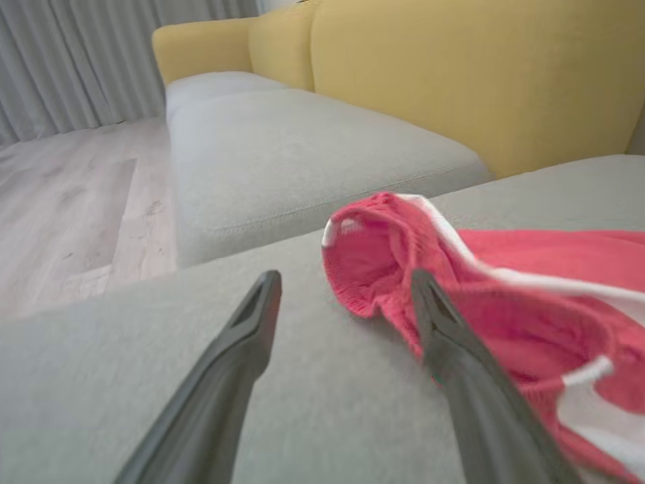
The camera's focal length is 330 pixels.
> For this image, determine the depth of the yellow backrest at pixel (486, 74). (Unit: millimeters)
605 millimeters.
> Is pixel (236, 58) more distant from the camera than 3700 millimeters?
No.
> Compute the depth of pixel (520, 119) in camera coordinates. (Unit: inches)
22.4 inches.
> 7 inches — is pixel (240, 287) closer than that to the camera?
No.
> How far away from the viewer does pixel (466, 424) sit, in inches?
2.6 inches.
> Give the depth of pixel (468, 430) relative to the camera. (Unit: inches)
2.5 inches.
